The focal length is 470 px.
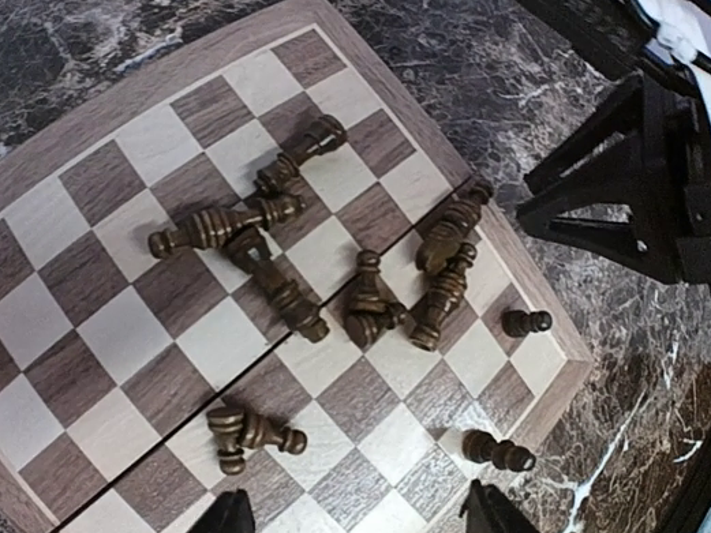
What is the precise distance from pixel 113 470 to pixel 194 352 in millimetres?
62

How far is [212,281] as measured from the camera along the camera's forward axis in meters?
0.192

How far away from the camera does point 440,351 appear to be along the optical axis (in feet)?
0.742

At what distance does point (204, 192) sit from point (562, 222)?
163 millimetres

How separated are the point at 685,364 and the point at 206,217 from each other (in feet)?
1.348

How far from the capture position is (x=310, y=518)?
18.8 centimetres

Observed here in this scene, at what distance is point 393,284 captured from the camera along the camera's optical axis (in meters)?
0.223

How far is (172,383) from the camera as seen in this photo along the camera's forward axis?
178 millimetres

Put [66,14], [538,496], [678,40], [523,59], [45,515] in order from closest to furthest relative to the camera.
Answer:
[678,40] → [45,515] → [66,14] → [538,496] → [523,59]

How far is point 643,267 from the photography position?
0.176 metres

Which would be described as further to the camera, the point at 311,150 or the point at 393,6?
the point at 393,6

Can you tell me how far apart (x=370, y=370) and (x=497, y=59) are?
250 millimetres

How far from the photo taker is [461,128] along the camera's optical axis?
291mm

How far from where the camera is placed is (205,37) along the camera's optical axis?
0.210 meters

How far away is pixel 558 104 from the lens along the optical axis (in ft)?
1.099

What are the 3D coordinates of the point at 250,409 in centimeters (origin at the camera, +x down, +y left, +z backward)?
(6.0, 4.4, -18.8)

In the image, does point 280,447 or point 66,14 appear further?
point 66,14

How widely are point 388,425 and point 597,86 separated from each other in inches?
13.67

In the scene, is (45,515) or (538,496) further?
(538,496)

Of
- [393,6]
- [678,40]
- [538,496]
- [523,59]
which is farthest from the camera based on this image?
[523,59]

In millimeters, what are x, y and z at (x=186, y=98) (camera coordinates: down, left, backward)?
(-79, 80, -202)

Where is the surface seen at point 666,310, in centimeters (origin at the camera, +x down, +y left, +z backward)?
(3.8, -27.0, -34.5)

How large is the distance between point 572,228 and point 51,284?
228 millimetres
